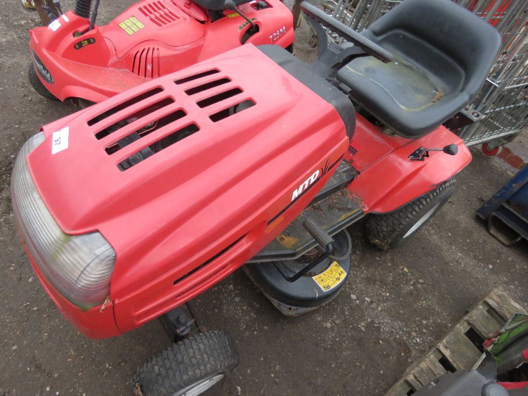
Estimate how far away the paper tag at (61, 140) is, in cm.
97.7
